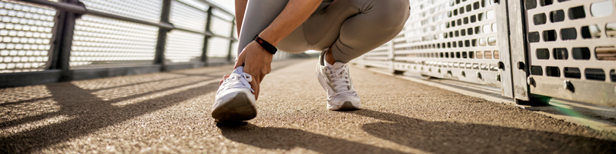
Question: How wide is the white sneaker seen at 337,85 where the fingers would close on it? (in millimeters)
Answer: 82

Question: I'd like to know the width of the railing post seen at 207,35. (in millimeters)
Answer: 56

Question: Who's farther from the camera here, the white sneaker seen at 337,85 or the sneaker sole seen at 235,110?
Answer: white sneaker

